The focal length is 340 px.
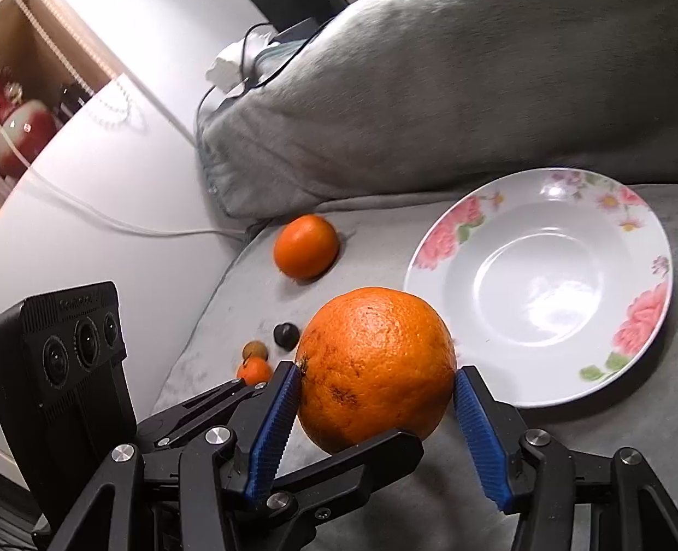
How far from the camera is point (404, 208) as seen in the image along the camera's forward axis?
35.0 cm

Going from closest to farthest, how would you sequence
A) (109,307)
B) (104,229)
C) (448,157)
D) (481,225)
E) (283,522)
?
(283,522), (109,307), (481,225), (448,157), (104,229)

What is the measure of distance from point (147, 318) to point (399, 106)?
1.519ft

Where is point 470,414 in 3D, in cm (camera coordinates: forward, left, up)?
(9.2, -4.0, -4.3)

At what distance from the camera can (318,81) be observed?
26.5cm

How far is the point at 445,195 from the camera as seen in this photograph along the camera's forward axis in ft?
1.042

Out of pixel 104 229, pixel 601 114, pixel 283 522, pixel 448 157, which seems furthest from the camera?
pixel 104 229

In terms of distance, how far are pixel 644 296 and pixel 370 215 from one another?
11.70 inches

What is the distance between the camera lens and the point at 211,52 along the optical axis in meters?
0.490

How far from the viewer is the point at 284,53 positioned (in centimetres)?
29.8

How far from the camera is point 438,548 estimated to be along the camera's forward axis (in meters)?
0.130

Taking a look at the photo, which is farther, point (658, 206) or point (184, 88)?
point (184, 88)

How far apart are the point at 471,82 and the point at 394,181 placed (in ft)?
0.510

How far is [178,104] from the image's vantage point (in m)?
0.468

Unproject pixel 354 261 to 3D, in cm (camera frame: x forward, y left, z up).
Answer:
(34.6, -1.6, 1.4)

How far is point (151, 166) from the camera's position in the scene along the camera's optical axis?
1.514ft

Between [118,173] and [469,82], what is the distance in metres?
0.493

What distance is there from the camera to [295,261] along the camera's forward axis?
0.355m

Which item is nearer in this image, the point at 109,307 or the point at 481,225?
the point at 109,307

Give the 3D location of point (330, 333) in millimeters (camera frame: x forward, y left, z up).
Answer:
(117, 3, -20)

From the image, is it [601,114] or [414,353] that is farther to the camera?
[601,114]

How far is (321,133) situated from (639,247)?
0.971 ft

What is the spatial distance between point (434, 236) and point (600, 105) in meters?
0.164
